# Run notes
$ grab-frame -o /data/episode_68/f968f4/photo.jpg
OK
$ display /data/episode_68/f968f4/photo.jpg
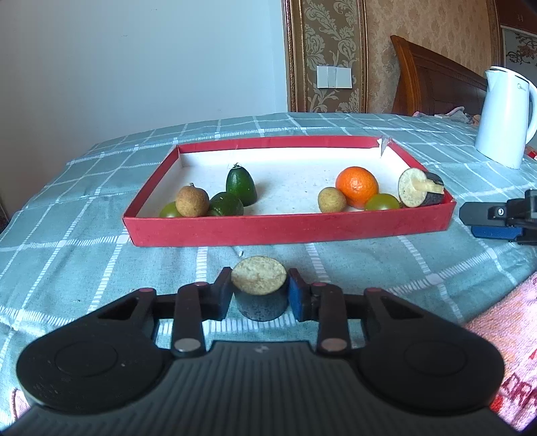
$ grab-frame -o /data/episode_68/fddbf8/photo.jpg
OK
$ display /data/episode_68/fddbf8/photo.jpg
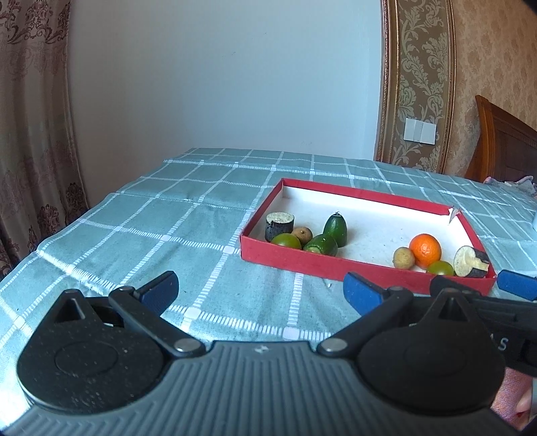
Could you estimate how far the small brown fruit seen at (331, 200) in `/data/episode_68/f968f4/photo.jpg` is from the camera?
Roughly 8.7 inches from the viewpoint.
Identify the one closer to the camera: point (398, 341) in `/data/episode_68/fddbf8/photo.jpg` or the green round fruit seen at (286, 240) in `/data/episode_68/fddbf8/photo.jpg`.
Pretty sure it's point (398, 341) in `/data/episode_68/fddbf8/photo.jpg`.
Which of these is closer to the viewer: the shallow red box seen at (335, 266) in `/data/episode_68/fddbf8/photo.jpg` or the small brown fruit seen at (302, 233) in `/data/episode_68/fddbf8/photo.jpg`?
The shallow red box is closer.
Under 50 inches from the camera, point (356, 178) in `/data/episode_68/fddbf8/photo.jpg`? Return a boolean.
True
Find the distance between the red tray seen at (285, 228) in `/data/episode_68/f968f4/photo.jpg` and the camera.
It's roughly 7.6 inches from the lens.
